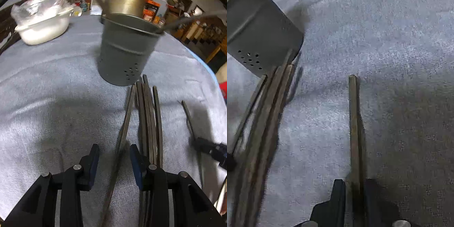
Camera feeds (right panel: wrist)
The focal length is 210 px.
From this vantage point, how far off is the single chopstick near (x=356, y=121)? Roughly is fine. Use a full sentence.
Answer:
The distance from the camera to the single chopstick near (x=356, y=121) is 15 cm.
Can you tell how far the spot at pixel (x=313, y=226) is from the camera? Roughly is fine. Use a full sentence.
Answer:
The spot at pixel (x=313, y=226) lies at roughly 8 cm from the camera.
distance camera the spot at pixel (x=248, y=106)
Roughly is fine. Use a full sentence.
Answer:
Judging by eye, the spot at pixel (x=248, y=106) is 22 cm from the camera.
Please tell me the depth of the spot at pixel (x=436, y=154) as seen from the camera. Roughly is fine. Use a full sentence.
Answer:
From the lens, the spot at pixel (x=436, y=154) is about 12 cm away.
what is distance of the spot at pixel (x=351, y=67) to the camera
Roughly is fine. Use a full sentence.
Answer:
The range from the camera to the spot at pixel (x=351, y=67) is 18 cm.
